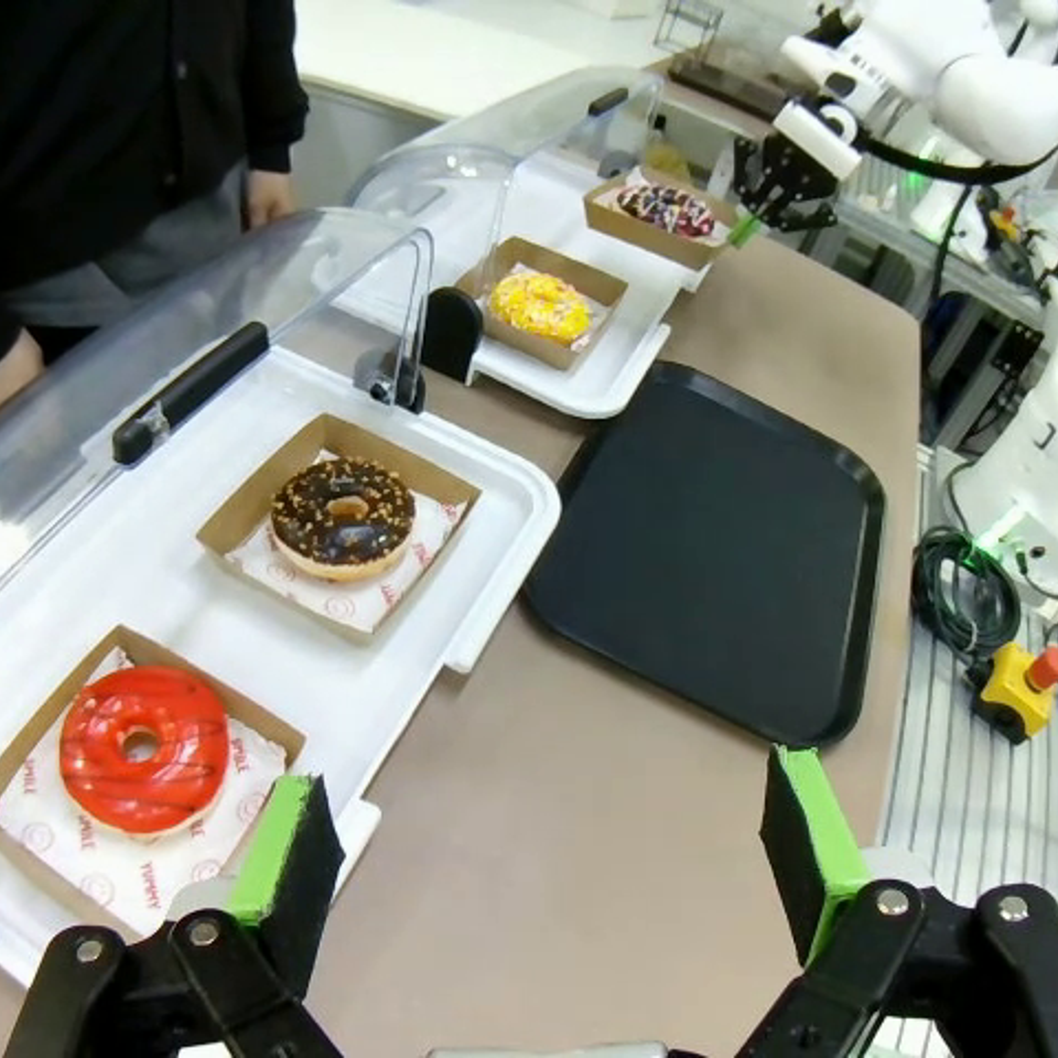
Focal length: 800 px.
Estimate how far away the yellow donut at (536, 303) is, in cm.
72.6
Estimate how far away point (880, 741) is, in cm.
51.6
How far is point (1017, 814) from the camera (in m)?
0.657
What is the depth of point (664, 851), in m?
0.436
